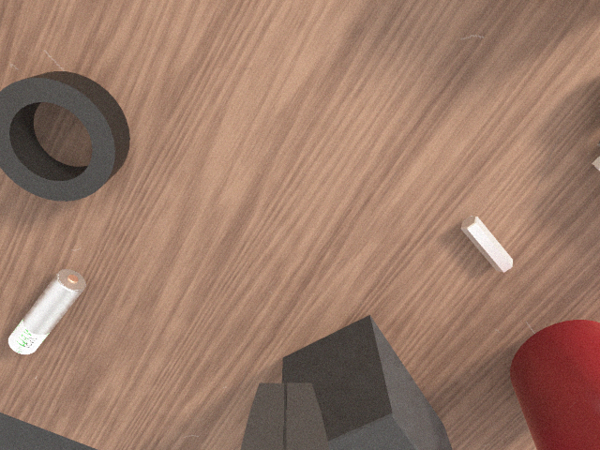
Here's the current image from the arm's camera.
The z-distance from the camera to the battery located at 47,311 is 0.23 m.
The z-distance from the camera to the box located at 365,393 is 0.21 m.
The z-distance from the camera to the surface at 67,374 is 0.26 m.
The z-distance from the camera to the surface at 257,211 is 0.22 m.
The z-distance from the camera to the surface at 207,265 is 0.24 m.
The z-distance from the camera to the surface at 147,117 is 0.21 m.
